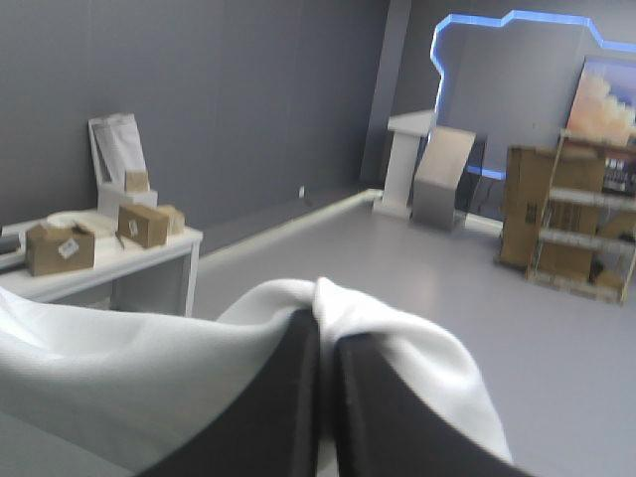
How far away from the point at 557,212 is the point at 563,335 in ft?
4.30

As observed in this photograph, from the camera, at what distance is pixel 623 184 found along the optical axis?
4.12 metres

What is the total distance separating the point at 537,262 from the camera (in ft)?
14.06

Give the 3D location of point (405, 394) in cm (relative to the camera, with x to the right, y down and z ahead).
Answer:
(1.5, 2.9, 8.1)

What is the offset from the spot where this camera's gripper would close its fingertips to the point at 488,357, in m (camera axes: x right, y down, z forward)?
(0.984, 0.785, 2.724)

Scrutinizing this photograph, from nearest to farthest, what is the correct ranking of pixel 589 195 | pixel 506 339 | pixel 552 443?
pixel 552 443, pixel 506 339, pixel 589 195

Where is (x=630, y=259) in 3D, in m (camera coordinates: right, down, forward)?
(2.594, 0.368, 4.105)

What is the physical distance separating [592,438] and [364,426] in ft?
8.95

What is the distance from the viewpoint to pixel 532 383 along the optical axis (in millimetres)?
2661

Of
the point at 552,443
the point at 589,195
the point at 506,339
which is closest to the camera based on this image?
the point at 552,443

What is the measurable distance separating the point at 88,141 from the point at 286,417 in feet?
9.91

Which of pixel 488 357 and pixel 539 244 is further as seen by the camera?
pixel 539 244

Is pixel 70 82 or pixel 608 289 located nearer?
pixel 70 82

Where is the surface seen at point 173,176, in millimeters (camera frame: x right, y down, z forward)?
(-990, -269, 3387)

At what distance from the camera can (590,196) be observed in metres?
4.08

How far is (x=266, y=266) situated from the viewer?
3.62 meters

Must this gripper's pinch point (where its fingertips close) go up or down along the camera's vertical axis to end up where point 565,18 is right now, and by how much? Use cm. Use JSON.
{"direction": "up", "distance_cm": 201.7}

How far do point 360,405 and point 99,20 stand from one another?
3081 millimetres

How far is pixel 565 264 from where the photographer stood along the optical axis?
4235mm

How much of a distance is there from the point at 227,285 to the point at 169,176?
0.85 m

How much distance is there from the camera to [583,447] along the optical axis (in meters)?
2.20

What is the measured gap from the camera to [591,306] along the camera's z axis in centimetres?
385.8

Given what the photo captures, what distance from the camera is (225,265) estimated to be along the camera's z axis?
3528mm

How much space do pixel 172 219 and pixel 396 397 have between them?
240.6 cm

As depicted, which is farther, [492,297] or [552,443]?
[492,297]

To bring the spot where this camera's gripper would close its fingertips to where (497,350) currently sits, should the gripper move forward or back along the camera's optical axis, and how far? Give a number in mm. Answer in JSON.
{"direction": "forward", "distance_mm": 2818}

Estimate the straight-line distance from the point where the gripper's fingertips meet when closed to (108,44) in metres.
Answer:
3.07
